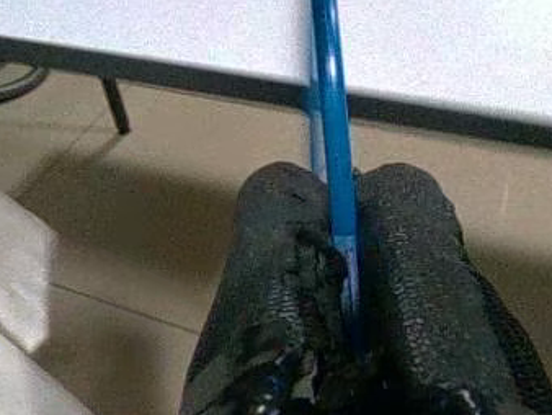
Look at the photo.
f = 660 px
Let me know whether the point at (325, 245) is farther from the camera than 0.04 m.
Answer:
yes
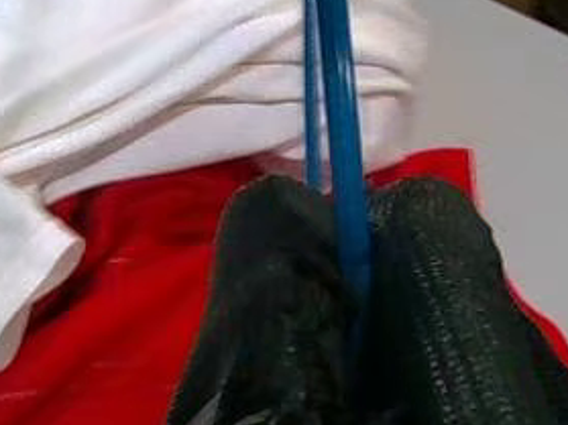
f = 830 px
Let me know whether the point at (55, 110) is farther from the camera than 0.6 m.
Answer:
no
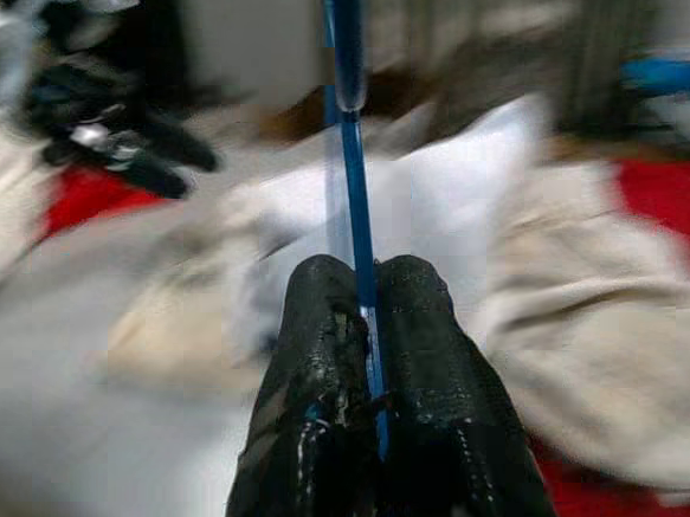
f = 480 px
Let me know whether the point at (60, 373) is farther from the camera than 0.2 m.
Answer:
yes
